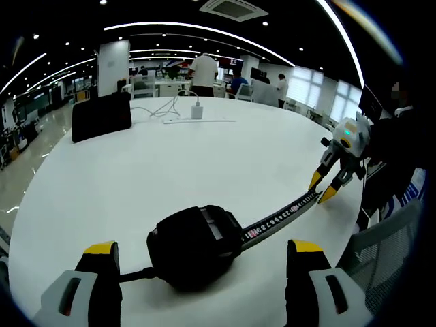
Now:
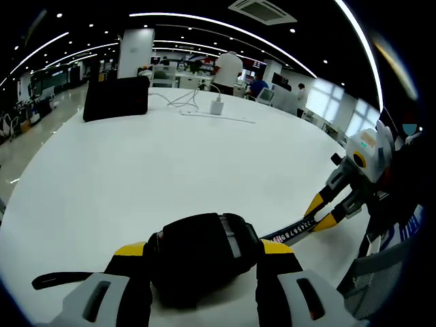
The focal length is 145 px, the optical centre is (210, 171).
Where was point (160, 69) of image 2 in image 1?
[139, 80]
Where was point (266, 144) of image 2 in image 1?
[248, 140]
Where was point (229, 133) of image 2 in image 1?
[212, 134]
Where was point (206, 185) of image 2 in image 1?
[195, 187]
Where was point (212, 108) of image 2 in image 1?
[193, 113]
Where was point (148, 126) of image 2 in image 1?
[134, 139]
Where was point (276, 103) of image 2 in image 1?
[256, 97]
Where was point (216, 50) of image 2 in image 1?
[193, 53]
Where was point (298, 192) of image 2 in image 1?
[283, 180]
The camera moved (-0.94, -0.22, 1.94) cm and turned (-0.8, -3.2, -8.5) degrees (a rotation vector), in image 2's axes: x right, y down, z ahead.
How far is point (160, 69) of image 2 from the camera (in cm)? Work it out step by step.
Match in image 1: (139, 80)
Lens distortion: too large to triangulate
Estimated depth ≈ 221.1 cm
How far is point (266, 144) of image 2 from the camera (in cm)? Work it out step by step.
Match in image 1: (248, 140)
Lens distortion: small
With the camera's turn undone = (248, 140) rotated by (0.8, 3.2, 8.5) degrees = (261, 144)
Parallax in x = 261 - 266 = -5 px, too small to triangulate
Estimated depth ≈ 38.7 cm
